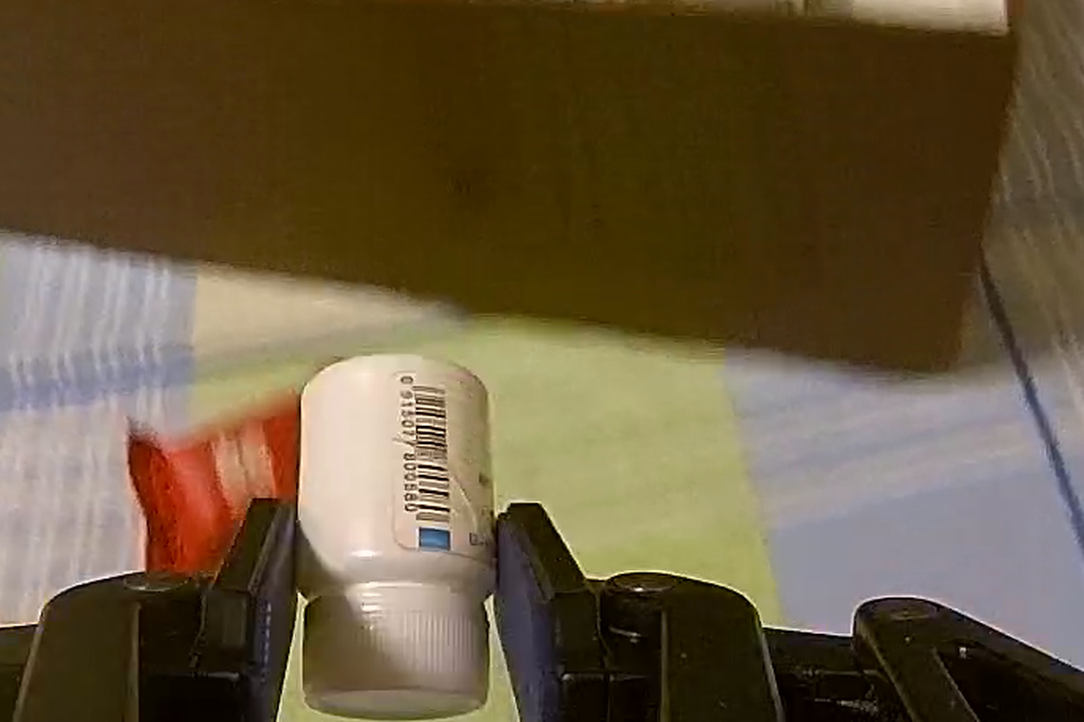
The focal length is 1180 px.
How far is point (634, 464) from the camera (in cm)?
28.6
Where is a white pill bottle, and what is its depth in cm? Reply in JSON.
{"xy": [393, 427], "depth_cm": 14.1}
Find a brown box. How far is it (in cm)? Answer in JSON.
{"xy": [769, 178], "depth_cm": 23.7}
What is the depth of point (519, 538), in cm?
12.7
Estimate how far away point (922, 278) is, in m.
0.246
